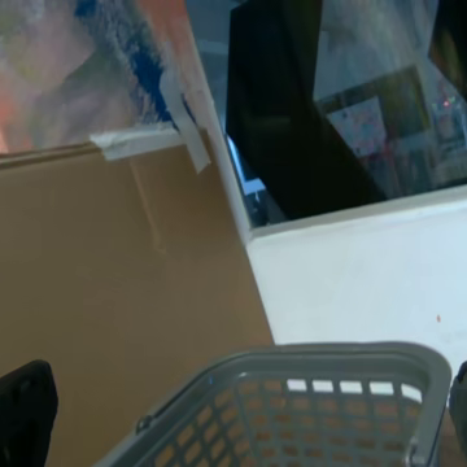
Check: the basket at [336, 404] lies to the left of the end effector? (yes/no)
no

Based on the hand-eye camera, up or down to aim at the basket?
down

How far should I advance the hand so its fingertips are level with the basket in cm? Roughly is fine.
26

